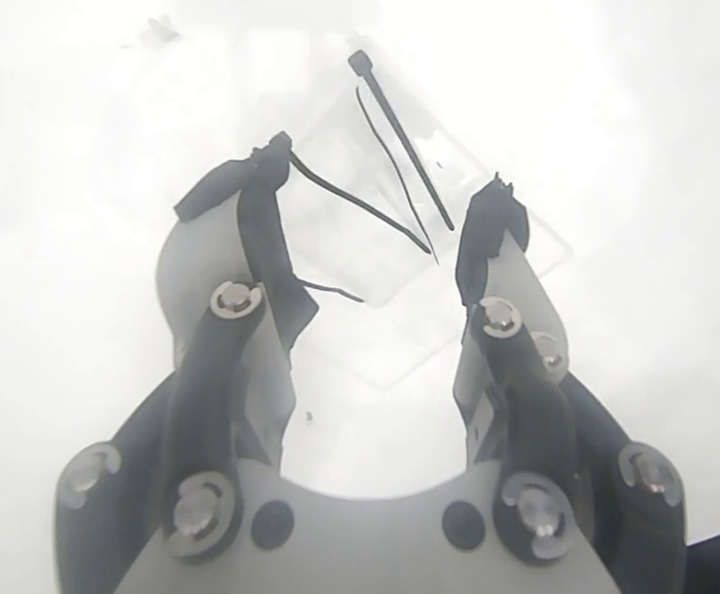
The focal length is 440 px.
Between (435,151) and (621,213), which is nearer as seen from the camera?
(435,151)

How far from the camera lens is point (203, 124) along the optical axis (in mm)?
156

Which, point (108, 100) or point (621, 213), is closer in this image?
point (108, 100)

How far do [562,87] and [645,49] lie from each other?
30 millimetres

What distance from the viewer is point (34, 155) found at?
6.41 inches

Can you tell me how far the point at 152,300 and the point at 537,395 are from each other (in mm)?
182

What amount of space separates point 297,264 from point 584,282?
13.7cm

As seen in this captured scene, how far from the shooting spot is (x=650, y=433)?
29.3 centimetres

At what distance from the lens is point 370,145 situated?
16.2 cm

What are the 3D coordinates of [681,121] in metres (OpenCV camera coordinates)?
(0.126, -0.069, 0.157)

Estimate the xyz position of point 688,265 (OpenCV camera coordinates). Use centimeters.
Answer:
(15.7, -1.7, 20.5)

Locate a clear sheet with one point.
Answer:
(401, 345)

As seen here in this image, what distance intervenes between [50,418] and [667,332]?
33.1 cm

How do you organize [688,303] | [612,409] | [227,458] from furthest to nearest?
[612,409] → [688,303] → [227,458]

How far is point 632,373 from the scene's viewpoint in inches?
10.04

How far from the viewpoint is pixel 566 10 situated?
130 millimetres

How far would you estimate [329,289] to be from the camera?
0.210 metres

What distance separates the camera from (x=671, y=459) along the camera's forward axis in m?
0.312
